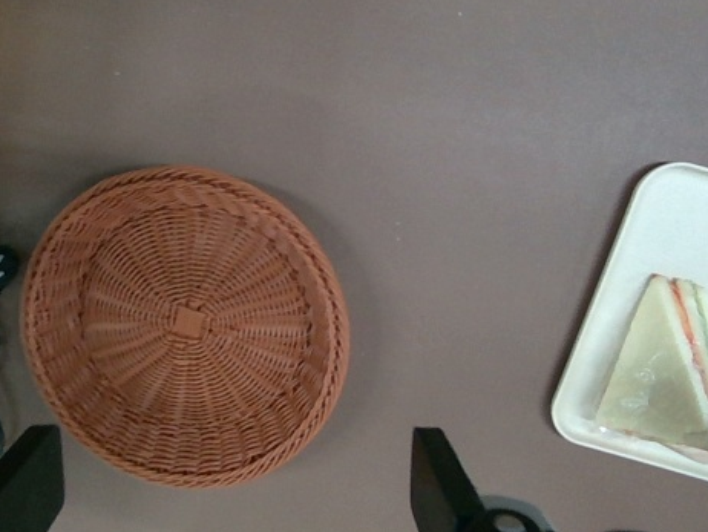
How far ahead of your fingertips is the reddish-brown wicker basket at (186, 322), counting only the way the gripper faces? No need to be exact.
~38 cm
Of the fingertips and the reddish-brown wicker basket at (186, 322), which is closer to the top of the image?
the reddish-brown wicker basket at (186, 322)
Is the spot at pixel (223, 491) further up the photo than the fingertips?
no
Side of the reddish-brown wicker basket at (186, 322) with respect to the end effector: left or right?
left
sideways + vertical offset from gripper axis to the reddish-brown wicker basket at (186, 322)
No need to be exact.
8 cm left / 9 cm down
